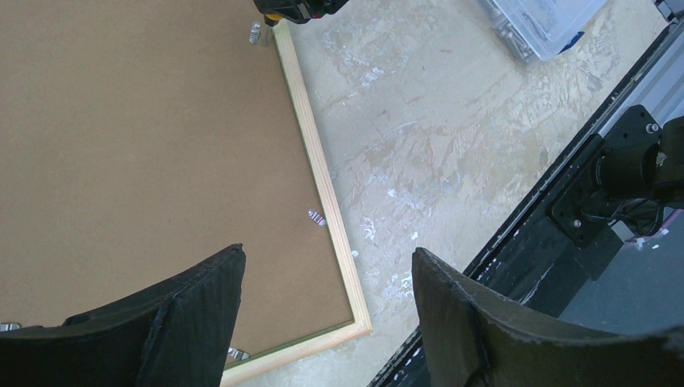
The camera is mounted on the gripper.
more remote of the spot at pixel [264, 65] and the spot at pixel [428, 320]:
the spot at pixel [264, 65]
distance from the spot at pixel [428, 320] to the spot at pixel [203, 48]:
32.4 centimetres
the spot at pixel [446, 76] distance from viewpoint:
39.3 centimetres
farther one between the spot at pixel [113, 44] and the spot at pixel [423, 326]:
the spot at pixel [113, 44]
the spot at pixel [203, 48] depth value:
32.8 centimetres
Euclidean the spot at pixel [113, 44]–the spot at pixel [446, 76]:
33.6 centimetres
